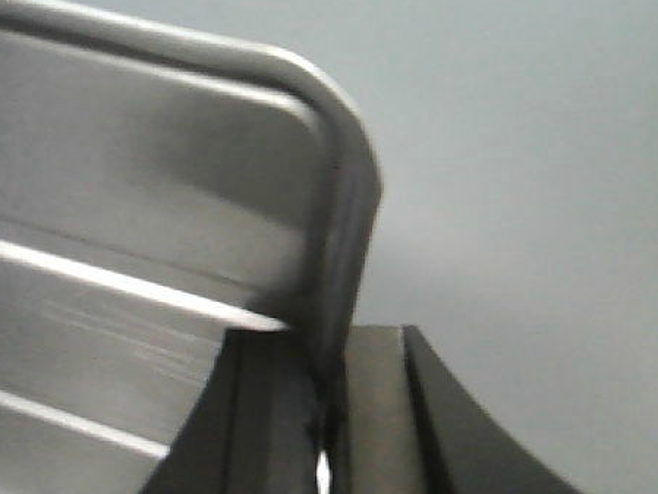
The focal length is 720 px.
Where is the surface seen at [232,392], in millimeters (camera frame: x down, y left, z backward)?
(19, 13, -99)

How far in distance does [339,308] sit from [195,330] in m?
0.029

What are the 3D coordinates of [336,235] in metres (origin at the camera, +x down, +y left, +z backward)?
(-0.002, -0.001, -0.113)

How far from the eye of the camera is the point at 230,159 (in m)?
0.110

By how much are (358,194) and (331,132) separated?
0.41 inches

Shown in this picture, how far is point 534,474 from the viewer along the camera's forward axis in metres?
0.078

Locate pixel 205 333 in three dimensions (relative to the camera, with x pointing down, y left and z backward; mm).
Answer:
(15, 22, -128)

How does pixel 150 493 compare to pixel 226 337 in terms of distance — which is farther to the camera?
pixel 226 337

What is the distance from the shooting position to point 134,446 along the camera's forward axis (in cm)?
14.6

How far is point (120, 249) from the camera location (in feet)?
0.399

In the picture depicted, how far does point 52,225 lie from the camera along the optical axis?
0.397 ft

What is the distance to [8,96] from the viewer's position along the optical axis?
4.40 inches

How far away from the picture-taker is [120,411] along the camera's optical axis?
14.4 cm

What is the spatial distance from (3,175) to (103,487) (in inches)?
2.69

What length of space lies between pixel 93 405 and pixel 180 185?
0.184 feet

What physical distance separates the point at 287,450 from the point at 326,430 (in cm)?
1.2

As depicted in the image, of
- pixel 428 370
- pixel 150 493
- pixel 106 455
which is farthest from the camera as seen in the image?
pixel 106 455

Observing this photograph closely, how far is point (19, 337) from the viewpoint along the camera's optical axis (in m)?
0.137

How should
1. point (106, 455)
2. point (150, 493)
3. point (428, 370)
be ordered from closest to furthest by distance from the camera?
point (150, 493) < point (428, 370) < point (106, 455)

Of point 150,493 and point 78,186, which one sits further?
point 78,186

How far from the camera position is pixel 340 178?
0.109m
